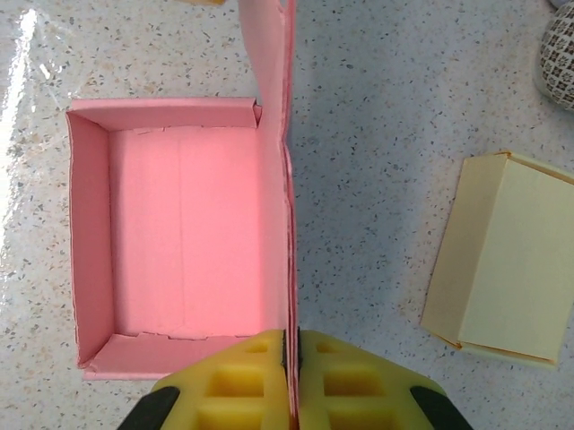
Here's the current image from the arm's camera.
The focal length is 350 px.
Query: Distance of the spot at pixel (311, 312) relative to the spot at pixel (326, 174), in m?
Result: 0.106 metres.
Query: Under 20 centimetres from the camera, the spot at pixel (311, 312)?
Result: No.
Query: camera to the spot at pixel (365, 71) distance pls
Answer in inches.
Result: 10.6 inches.
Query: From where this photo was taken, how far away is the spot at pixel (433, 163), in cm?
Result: 28.9 centimetres.
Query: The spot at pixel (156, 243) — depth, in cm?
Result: 23.5 centimetres.
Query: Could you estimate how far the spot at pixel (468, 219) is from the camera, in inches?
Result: 10.8 inches.
